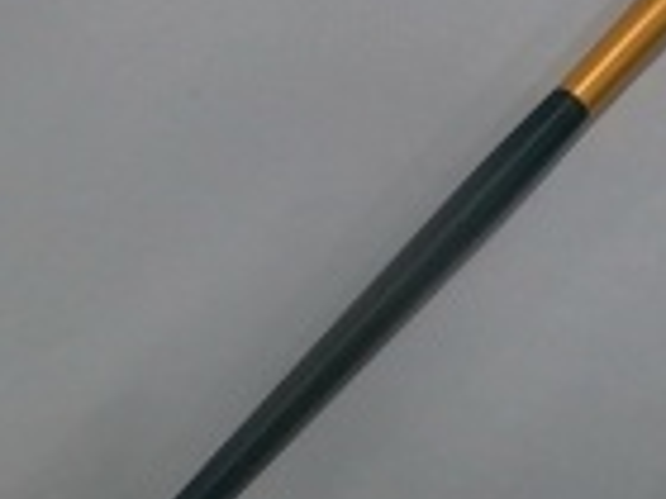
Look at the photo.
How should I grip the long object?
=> Close the gripper gently across the middle of the dark handle, with the jaws on either side of its long axis.
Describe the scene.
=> A slender, dark, tapered handle runs diagonally across a plain grey background, from the bottom left towards the top right. A shiny gold-coloured section joins it near the top right corner, and both ends run out of view. The picture is slightly blurry and nothing else is clearly visible.
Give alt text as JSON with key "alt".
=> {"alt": "A slim dark handle with a shiny gold section, lying diagonally on a plain grey surface"}
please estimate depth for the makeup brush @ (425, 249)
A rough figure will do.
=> Around 0.16m
